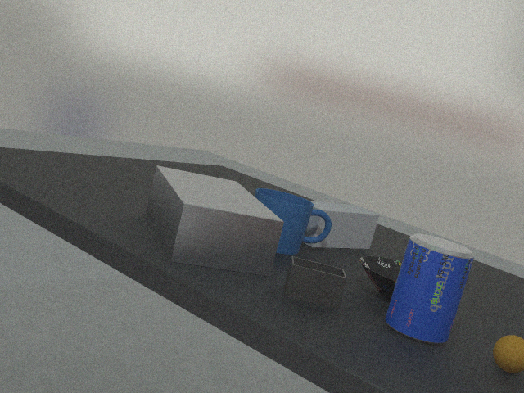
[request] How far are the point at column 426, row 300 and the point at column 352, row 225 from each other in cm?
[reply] around 39.4 cm
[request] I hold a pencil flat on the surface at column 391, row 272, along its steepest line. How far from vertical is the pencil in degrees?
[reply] around 47°
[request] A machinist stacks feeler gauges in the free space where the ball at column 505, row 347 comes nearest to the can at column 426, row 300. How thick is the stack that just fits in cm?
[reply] around 4.9 cm
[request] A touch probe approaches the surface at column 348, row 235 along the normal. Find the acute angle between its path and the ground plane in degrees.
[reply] around 0°
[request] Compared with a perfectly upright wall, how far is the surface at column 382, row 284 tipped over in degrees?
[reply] around 47°
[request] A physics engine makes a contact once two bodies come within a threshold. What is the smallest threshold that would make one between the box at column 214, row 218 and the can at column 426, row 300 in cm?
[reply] around 15.5 cm
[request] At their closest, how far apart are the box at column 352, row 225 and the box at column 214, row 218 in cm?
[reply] around 11.3 cm
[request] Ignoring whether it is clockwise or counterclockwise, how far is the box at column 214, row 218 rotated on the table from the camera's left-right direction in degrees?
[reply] around 73°
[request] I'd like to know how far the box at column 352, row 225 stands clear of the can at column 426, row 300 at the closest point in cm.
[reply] around 28.2 cm
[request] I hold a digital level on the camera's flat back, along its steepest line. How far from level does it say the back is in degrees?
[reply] around 80°
